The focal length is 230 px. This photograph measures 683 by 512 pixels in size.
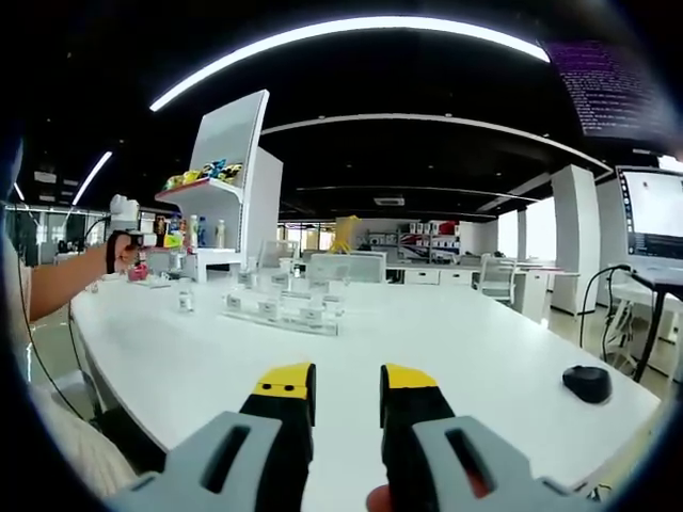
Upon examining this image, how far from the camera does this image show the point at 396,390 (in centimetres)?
8.1

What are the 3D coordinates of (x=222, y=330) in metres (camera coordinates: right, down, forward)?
(-0.282, 0.162, 0.424)

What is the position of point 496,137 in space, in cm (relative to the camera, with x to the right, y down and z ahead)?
(233.0, -190.5, 263.7)

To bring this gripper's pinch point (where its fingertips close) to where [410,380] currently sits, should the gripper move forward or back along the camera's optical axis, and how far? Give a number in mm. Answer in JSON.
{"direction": "back", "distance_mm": 40}

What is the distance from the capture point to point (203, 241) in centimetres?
128.7

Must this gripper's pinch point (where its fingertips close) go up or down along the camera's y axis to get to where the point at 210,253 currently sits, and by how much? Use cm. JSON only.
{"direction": "up", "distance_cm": 7.4}

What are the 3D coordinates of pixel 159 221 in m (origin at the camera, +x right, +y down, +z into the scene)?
(-1.306, -0.245, 1.121)

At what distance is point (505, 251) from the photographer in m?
5.015

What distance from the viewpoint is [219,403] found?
19.2 cm

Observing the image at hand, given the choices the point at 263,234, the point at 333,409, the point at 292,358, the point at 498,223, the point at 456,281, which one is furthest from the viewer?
the point at 498,223

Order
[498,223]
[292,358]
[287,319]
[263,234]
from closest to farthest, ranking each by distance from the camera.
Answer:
1. [292,358]
2. [287,319]
3. [263,234]
4. [498,223]

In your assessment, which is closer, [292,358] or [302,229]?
[292,358]

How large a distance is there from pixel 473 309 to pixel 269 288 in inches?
25.00

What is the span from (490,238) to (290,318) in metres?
6.078

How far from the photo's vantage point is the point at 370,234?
221.08 inches

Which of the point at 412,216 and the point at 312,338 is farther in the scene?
the point at 412,216

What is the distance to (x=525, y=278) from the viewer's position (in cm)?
212.2

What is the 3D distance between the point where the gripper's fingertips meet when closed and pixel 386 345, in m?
0.320

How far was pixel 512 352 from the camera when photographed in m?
0.325

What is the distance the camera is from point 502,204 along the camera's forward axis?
4.883 metres

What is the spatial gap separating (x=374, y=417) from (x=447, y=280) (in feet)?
7.959

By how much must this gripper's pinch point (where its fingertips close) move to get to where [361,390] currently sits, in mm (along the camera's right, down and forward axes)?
(4, 123, 134)

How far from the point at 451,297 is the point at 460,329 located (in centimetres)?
42.8

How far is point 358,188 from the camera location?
5245 millimetres

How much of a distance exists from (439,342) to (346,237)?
245.7 cm

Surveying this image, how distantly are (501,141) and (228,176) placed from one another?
12.493 feet

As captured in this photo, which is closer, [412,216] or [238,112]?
[238,112]
